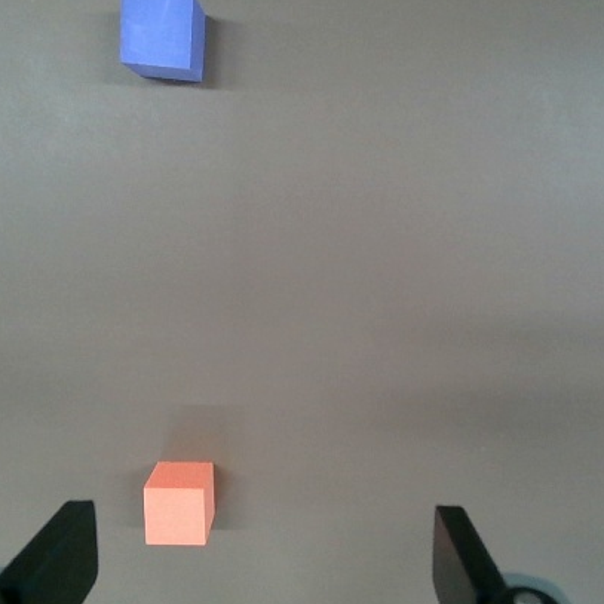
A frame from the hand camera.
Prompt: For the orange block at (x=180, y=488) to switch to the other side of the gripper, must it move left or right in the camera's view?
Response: right

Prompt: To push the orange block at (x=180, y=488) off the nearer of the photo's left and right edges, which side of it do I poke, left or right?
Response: right

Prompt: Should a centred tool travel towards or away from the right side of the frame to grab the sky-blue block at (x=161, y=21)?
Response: away from

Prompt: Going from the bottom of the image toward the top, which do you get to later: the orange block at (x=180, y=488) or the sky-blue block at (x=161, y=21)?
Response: the sky-blue block

